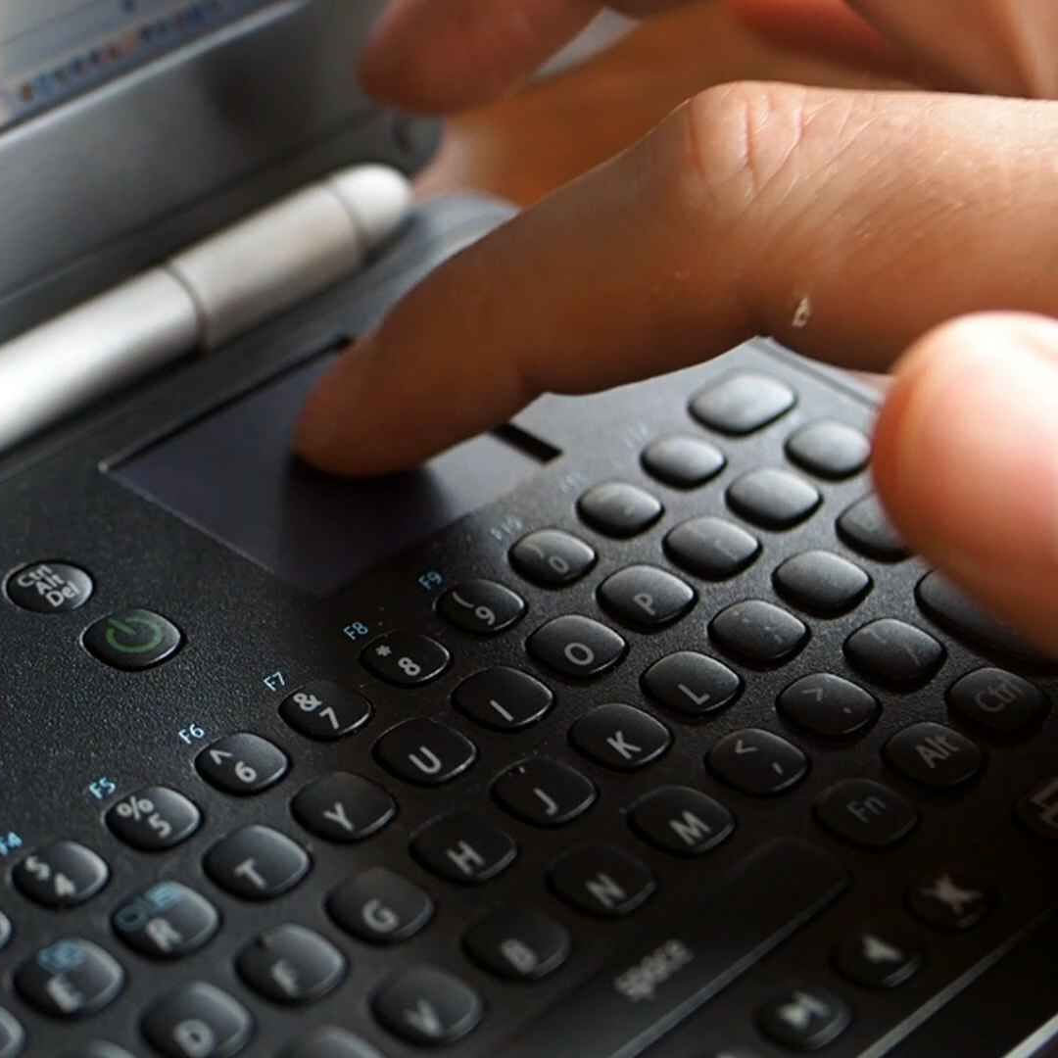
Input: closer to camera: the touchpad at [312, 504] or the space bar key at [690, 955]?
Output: space bar key
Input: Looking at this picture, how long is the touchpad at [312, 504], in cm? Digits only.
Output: 4.2
